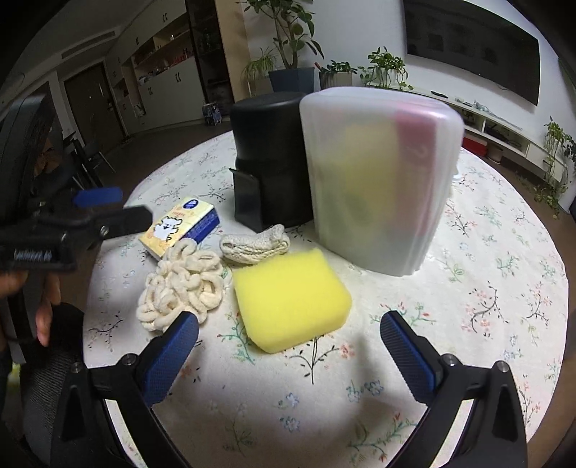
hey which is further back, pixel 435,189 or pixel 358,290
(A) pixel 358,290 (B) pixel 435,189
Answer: A
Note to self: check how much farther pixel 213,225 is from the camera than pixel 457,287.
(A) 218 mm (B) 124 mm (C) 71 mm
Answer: C
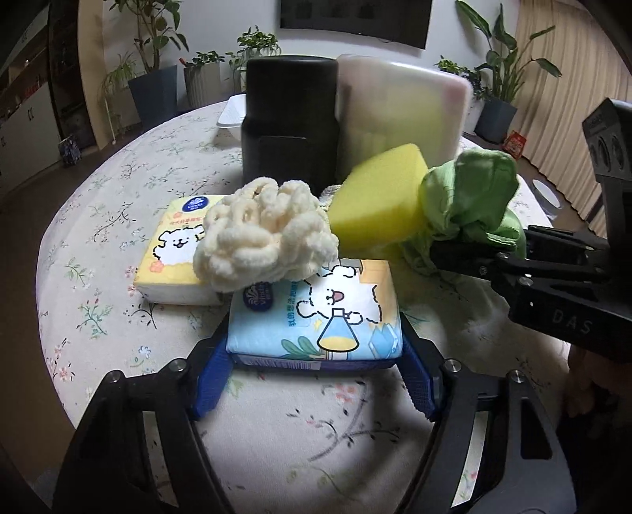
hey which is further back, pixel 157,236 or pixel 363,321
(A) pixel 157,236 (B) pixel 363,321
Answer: A
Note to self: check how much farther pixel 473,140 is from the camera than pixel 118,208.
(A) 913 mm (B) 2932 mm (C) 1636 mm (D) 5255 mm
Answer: C
